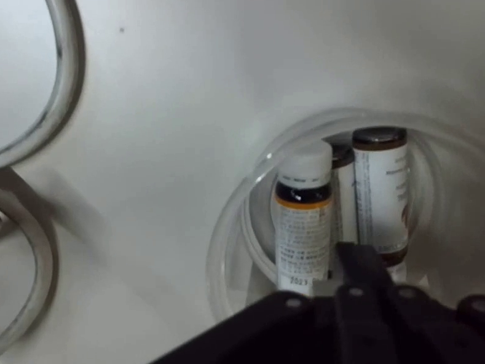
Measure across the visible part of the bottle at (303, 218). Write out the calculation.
Actual size ≈ 2.5 cm
Edges: (272, 218), (331, 218)
Apparent size = 331 - 272 = 59 px
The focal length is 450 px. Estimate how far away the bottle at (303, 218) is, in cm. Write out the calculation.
Depth = focal length · actual size / apparent size = 450 · 2.5 / 59 = 19.1 cm
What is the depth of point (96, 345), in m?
0.258
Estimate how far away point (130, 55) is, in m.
0.196
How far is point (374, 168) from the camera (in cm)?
19.5
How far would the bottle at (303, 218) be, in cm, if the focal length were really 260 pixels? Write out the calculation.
Depth = focal length · actual size / apparent size = 260 · 2.5 / 59 = 11.0 cm
